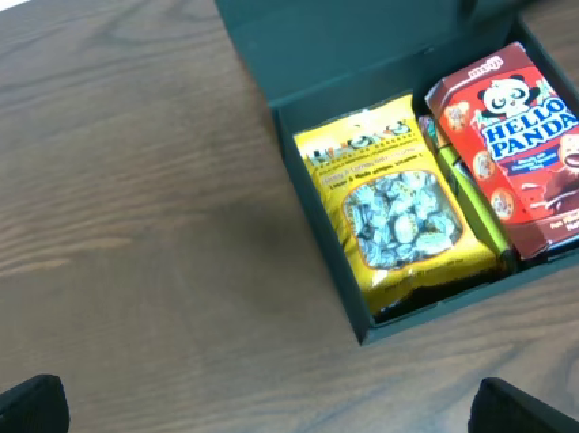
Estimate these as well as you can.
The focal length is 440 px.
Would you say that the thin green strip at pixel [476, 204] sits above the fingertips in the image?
Yes.

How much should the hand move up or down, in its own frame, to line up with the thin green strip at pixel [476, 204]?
0.040 meters down.

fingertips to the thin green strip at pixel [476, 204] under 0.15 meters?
No.

